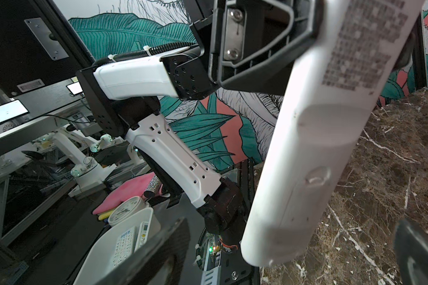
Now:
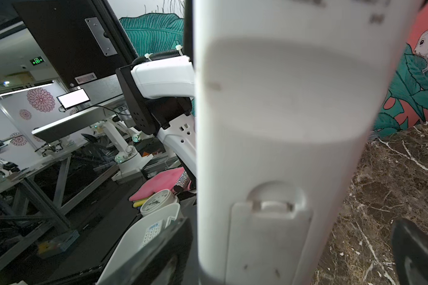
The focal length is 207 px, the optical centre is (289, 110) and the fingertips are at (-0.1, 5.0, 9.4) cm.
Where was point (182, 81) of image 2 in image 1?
[151, 81]
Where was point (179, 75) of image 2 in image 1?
[148, 75]
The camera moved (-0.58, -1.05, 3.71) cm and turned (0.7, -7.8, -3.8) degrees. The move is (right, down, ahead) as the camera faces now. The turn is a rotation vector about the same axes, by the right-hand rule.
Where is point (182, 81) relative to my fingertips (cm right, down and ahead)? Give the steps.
Same point in image 1: (151, 81)
Lens distortion: small
With the camera's turn undone = (151, 81) rotated by (-0.7, 7.8, 3.8) degrees = (191, 78)
Shift in x = 191 - 182 = 9 px, too small to triangulate
Estimated depth ≈ 29.2 cm
Right of the camera ≈ -15.1 cm
Down from the camera ≈ -3.9 cm
Offset = (right, down, depth) - fingertips = (-15.1, -3.9, 29.2) - (-0.1, 5.0, 9.4) = (-15.0, -8.9, 19.8) cm
Would closing now pinch that exact spot? no
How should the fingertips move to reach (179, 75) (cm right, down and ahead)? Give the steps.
Same point in image 1: (148, 75)
Lens distortion: small
With the camera's turn undone = (148, 75) rotated by (-0.7, 7.8, 3.8) degrees = (188, 73)
Shift in x = 188 - 179 = 9 px, too small to triangulate
Estimated depth ≈ 29.2 cm
Right of the camera ≈ -15.6 cm
Down from the camera ≈ -4.7 cm
Offset = (right, down, depth) - fingertips = (-15.6, -4.7, 29.2) - (-0.1, 5.0, 9.4) = (-15.5, -9.7, 19.8) cm
Would closing now pinch that exact spot? no
